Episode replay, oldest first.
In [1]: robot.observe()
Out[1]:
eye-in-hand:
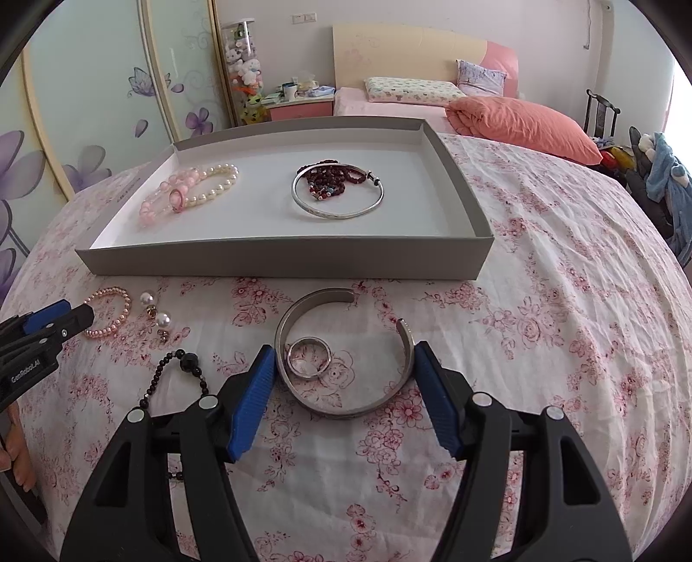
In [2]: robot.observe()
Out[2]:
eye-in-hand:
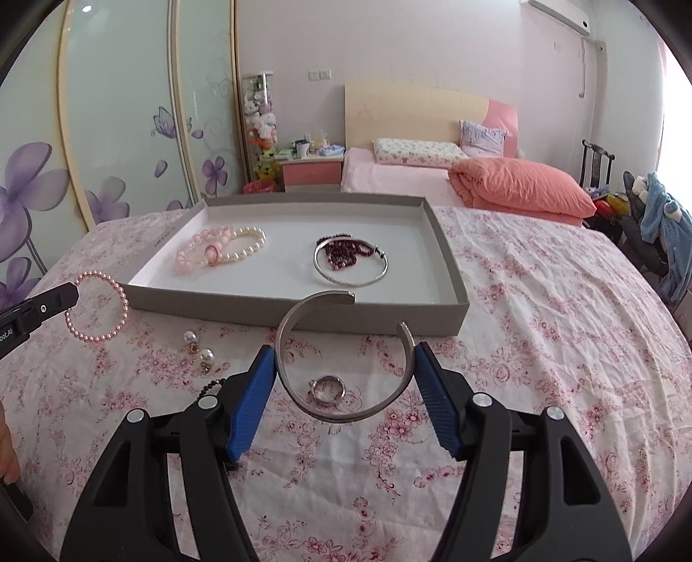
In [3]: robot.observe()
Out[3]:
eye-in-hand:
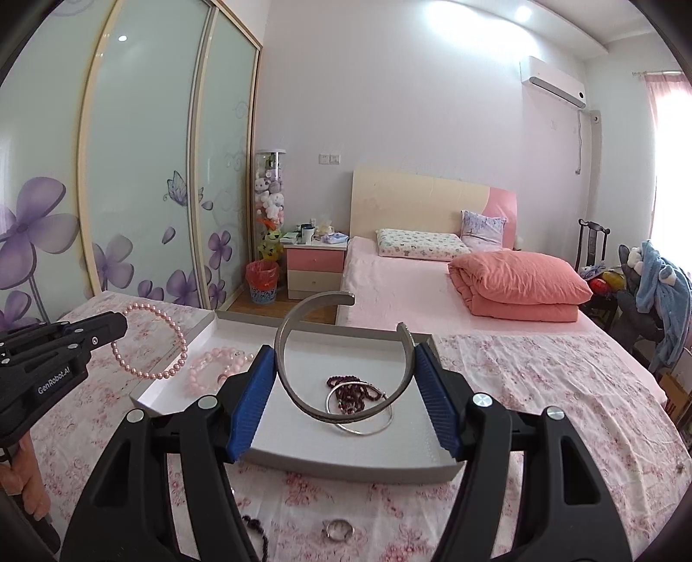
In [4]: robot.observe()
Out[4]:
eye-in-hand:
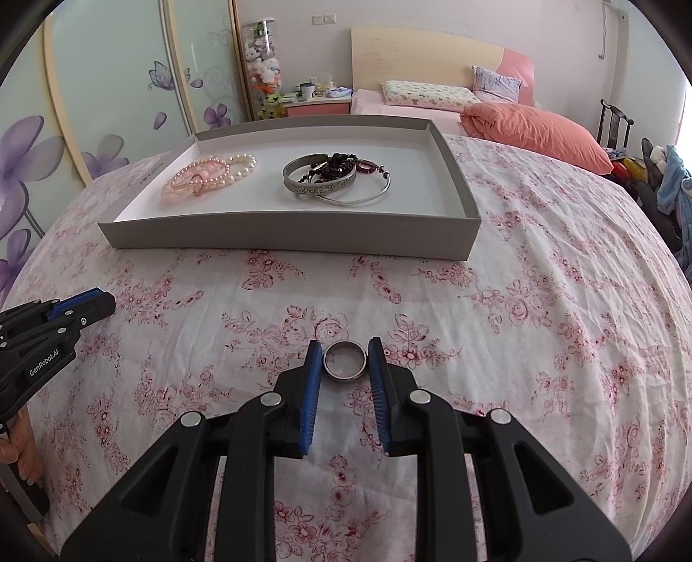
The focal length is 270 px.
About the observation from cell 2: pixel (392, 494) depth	10.7 cm.
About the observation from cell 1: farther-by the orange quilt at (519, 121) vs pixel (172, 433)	68.8 cm.
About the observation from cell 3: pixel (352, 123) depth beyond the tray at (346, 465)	174.1 cm.
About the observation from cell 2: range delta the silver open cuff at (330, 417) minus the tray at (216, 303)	-8.4 cm.
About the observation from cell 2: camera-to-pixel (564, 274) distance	25.2 cm.
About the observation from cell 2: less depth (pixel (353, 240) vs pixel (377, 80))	Pixel (353, 240).
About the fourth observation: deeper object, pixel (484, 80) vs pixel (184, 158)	Pixel (484, 80).
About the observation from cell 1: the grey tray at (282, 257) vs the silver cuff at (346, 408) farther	The grey tray.
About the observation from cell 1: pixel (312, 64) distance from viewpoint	150.5 cm.
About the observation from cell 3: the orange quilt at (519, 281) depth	98.6 cm.
